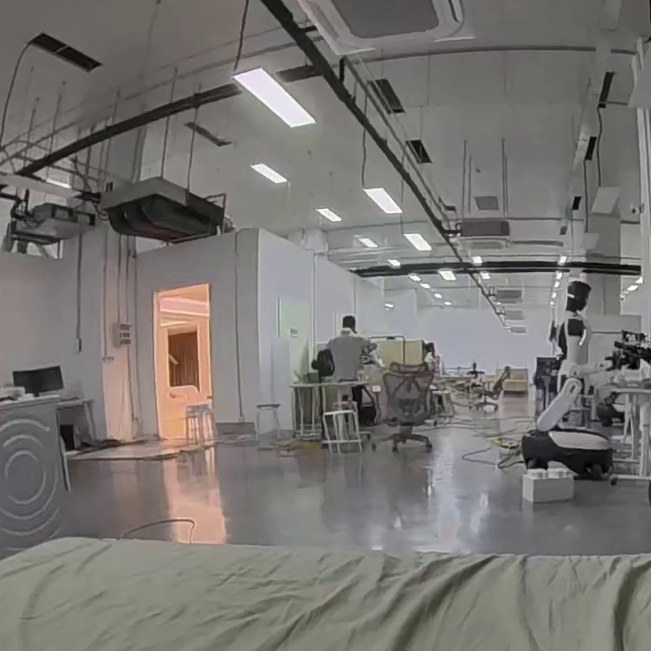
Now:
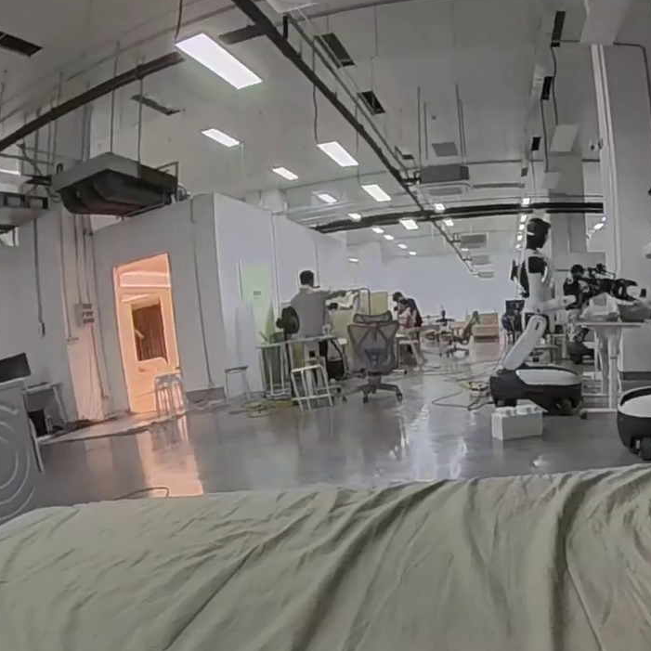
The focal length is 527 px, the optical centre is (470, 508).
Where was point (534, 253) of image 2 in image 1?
[574, 315]
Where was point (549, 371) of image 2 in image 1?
[581, 435]
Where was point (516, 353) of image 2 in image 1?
[550, 414]
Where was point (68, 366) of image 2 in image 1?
[101, 384]
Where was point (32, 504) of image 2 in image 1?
[58, 526]
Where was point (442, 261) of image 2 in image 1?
[476, 313]
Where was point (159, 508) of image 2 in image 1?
[195, 555]
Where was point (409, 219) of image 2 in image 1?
[447, 270]
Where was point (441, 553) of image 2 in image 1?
[497, 639]
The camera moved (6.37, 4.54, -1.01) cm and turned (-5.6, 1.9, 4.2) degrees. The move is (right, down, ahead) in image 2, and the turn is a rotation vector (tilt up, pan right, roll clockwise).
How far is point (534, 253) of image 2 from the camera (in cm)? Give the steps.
Match in image 1: (574, 315)
Lens distortion: too large to triangulate
Depth by eye ≈ 369.7 cm
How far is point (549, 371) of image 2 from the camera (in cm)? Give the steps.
Match in image 1: (581, 435)
Lens distortion: small
Corrected for the turn = (581, 435) rotated by (5.6, -1.9, -4.2) degrees = (557, 375)
Disparity in x = 557 - 549 = 8 px, too small to triangulate
Depth by eye ≈ 401.2 cm
